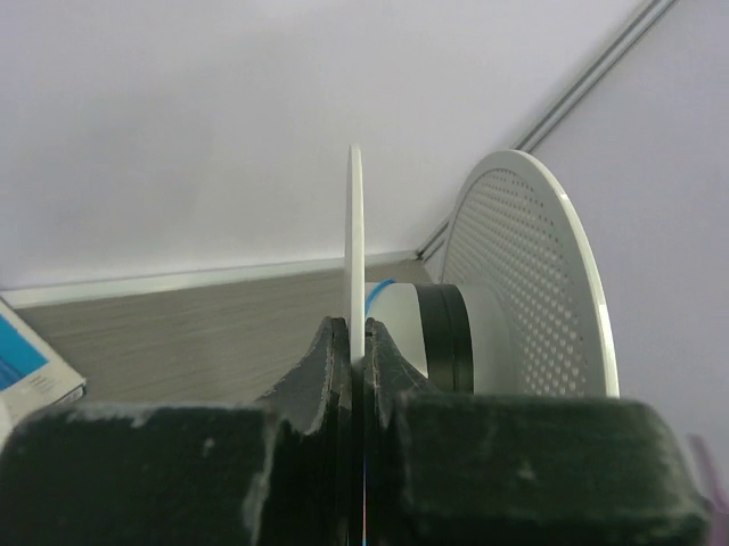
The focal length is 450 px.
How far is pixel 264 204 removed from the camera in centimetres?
65.1

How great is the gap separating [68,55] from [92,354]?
337mm

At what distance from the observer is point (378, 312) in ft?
0.608

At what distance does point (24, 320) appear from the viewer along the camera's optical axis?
522mm

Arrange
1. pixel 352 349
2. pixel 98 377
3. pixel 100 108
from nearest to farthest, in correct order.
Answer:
pixel 352 349, pixel 100 108, pixel 98 377

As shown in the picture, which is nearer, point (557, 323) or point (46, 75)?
point (557, 323)

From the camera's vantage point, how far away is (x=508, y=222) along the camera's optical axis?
172mm

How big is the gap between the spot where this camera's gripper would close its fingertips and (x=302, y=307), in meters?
0.612

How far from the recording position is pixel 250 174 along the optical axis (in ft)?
1.933

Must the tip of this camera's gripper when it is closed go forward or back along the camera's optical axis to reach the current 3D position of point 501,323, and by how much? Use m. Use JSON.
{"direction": "forward", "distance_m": 0.026}

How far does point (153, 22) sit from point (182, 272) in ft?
1.238

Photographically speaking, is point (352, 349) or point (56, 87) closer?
point (352, 349)

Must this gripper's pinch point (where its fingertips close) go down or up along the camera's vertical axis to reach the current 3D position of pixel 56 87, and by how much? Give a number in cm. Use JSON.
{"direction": "up", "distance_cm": 18.4}

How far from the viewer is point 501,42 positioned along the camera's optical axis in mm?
605

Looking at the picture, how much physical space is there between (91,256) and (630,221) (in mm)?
808

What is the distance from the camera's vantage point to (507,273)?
0.173 m

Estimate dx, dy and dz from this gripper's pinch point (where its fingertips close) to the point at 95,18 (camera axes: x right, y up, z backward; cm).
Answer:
(-21.7, 22.7, -21.1)

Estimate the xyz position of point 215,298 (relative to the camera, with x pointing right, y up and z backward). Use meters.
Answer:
(-0.227, -0.035, -0.676)

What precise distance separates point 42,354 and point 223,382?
209mm

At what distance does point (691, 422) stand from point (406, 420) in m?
0.855

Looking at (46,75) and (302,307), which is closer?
(46,75)

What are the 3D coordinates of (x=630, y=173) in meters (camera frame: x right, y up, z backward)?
(0.432, 0.167, -0.723)

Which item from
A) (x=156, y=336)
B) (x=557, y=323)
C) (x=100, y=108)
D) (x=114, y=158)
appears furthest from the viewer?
(x=156, y=336)

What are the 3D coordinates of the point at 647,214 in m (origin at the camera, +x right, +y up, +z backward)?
(0.452, 0.098, -0.710)

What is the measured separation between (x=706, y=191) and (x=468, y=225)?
63.4 cm

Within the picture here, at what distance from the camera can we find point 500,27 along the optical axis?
0.582 meters

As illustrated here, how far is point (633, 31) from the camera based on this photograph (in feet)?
2.265
